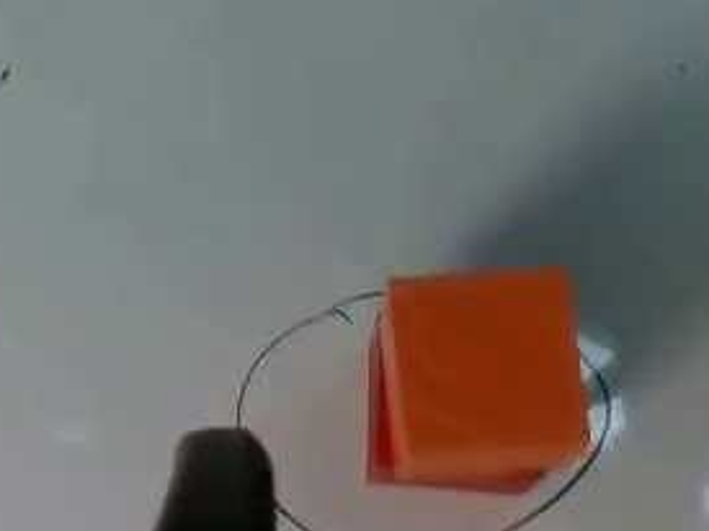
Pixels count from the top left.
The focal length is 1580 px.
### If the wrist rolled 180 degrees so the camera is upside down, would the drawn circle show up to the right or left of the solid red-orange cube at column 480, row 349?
Right

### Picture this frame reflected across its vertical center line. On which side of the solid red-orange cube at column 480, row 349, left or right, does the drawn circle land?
Right

